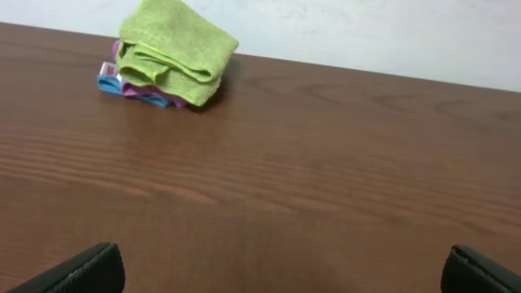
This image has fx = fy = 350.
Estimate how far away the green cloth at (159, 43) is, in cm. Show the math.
Actual size ≈ 13.1 cm
Edge pixels: (124, 22), (219, 81)
Apparent size = sqrt((219 - 124)^2 + (81 - 22)^2) = 112 px
Depth = focal length * actual size / apparent size = 350 * 13.1 / 112 = 40.9 cm
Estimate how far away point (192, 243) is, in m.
0.285
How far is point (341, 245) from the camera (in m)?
0.303
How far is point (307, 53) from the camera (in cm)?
62.3
